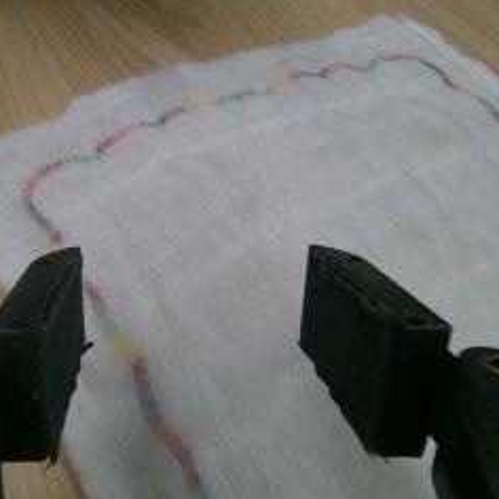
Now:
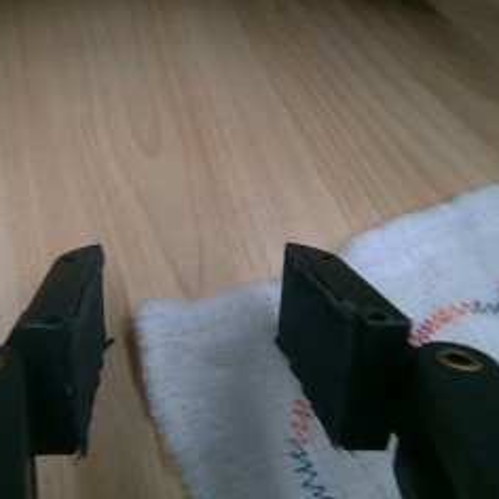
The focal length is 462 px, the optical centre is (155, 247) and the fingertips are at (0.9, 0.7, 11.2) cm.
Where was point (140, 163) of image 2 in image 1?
out of view
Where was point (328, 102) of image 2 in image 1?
[74, 35]
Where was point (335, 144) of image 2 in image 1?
[75, 58]
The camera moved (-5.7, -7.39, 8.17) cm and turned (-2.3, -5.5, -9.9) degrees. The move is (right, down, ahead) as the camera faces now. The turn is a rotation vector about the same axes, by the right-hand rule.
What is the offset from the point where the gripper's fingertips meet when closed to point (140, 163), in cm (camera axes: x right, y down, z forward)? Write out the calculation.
Same point in image 1: out of view, so can't triangulate
Estimated depth: about 13.5 cm
Right of the camera = (x - centre x) * depth / focal length = (140 - 155) * 13.5 / 462 = -0.4 cm
Down from the camera = (y - centre y) * depth / focal length = (163 - 247) * 13.5 / 462 = -2.5 cm
From the fingertips = (right, down, depth) - fingertips = (-0.4, -2.5, 13.5) - (0.9, 0.7, 11.2) = (-1.3, -3.2, 2.3) cm
Would the fingertips close on that exact spot? no
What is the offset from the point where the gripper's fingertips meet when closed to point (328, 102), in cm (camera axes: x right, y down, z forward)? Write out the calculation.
Same point in image 1: (74, 35)
Lens distortion: small
Without the rotation = (74, 35) rotated by (2.3, 5.5, 9.9) degrees = (157, 7)
Shift in x = 157 - 328 = -171 px
Pixels from centre = 157 - 155 = 2 px
Depth = (focal length * move right - pixels from centre * move ahead) / shift = (462 * (-5.7) - 2 * 8.17) / (-171) = (-2633.4 - 16.34) / (-171) = -2649.74 / (-171) = 15.5 cm
Right of the camera = (x - centre x) * depth / focal length = (328 - 155) * 15.5 / 462 = 5.8 cm
Down from the camera = (y - centre y) * depth / focal length = (102 - 247) * 15.5 / 462 = -4.9 cm
From the fingertips = (right, down, depth) - fingertips = (5.8, -4.9, 15.5) - (0.9, 0.7, 11.2) = (4.9, -5.6, 4.3) cm
Would the fingertips close on that exact spot? no
